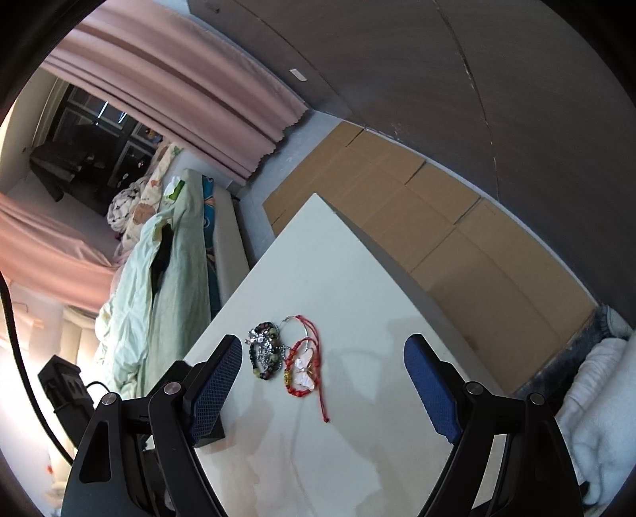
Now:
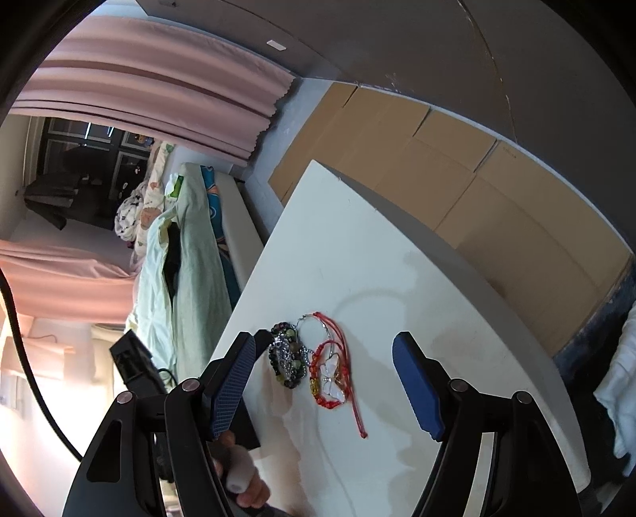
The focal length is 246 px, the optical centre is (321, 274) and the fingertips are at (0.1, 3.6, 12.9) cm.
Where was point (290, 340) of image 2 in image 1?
[272, 336]
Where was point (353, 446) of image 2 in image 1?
[316, 429]
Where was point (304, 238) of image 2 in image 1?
[296, 255]
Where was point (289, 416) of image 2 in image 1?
[259, 404]
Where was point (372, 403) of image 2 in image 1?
[338, 393]
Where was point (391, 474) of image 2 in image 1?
[348, 456]
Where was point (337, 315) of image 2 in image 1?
[315, 319]
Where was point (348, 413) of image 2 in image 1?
[314, 400]
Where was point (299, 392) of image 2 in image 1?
[272, 383]
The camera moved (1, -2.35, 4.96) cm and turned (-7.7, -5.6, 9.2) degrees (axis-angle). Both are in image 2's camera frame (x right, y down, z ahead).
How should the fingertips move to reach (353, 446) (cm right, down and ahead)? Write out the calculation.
Same point in image 1: (316, 429)
Lens distortion: too large to triangulate
Depth by eye ≈ 16.4 cm
Right of the camera ≈ 2.6 cm
Down from the camera ≈ 14.1 cm
From the fingertips = (right, down, depth) - fingertips = (2.6, 14.1, 16.4) - (0.1, 3.6, 12.9) = (2.5, 10.5, 3.5) cm
Between the fingers? no
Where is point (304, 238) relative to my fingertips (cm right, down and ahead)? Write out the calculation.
Same point in image 1: (296, 255)
Lens distortion: small
With the camera's turn undone = (296, 255) rotated by (7.7, 5.6, -9.2) degrees = (314, 224)
Parallax in y = 224 - 238 = -14 px
Pixels from centre = 224 - 274 = -50 px
Depth = (focal length * move down - pixels from centre * move ahead) / parallax = (246 * (-2.35) - (-50) * 4.96) / (-14) = (-578.1 - (-248)) / (-14) = -330.1 / (-14) = 23.6 cm
Right of the camera = (x - centre x) * depth / focal length = (304 - 321) * 23.6 / 246 = -1.6 cm
Down from the camera = (y - centre y) * depth / focal length = (238 - 274) * 23.6 / 246 = -3.5 cm
From the fingertips = (right, down, depth) - fingertips = (-1.6, -3.5, 23.6) - (0.1, 3.6, 12.9) = (-1.7, -7.1, 10.7) cm
Between the fingers? no
